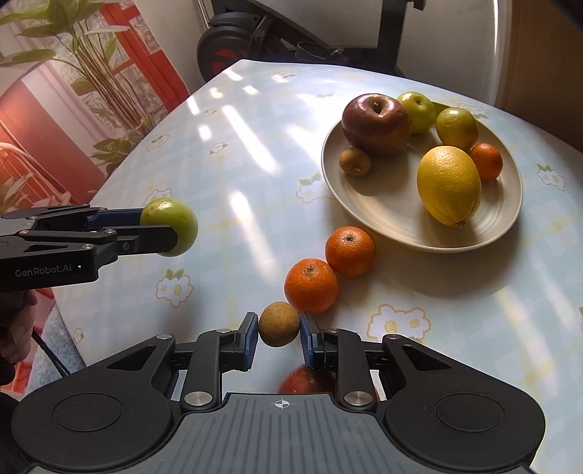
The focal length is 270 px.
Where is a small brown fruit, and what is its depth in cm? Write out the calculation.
Position in the image: (279, 323)
Opposite edges: (279, 301), (279, 346)
Apparent size = 346 − 301 = 45 px
Actual size ≈ 2.3 cm
Distance = focal length × actual size / apparent size = 270 × 2.3 / 45 = 13.8 cm
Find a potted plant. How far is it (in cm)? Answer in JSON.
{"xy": [98, 72], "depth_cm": 49.6}
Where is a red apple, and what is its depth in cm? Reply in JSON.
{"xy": [375, 123], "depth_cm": 20.7}
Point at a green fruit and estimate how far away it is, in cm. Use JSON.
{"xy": [183, 220], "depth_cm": 19.4}
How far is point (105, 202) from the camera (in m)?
0.373
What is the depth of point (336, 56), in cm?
49.1
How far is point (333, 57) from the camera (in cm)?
49.4
